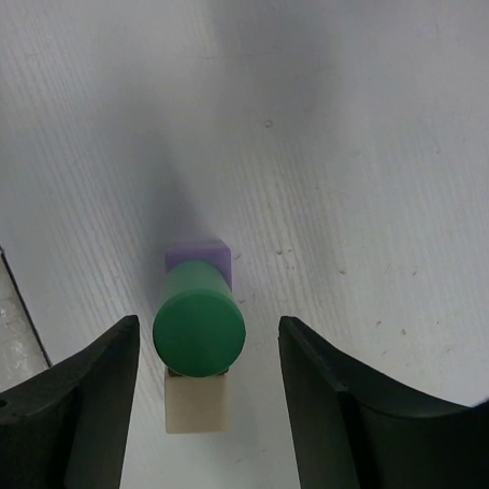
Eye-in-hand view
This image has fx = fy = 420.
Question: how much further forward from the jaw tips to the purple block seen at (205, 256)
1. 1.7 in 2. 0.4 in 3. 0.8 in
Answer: 1

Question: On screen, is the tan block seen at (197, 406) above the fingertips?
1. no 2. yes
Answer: 1

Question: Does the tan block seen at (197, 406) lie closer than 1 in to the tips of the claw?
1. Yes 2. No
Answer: 2

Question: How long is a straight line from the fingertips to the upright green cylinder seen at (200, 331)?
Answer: 0.8 in

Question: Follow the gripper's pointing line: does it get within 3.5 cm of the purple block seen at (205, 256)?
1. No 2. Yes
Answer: 2

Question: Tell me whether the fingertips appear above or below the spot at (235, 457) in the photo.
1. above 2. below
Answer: 1

